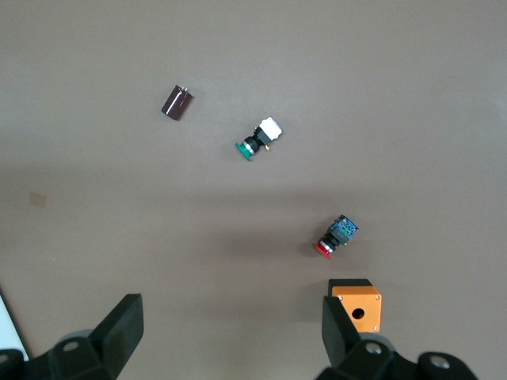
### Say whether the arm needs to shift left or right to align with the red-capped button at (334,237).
right

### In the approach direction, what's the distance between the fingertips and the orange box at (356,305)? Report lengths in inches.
approximately 13.3 in

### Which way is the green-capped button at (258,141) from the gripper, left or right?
right

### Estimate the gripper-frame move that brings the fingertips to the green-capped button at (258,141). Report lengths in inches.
right 0.8 in, up 4.0 in and forward 14.5 in

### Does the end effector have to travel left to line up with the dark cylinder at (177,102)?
yep

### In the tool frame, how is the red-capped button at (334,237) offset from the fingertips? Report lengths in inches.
right 6.1 in, down 2.5 in and forward 14.6 in

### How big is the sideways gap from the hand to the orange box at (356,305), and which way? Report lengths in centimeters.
right 18.7 cm

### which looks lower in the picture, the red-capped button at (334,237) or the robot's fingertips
the robot's fingertips

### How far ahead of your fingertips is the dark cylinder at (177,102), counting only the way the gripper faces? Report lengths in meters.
approximately 0.367 m

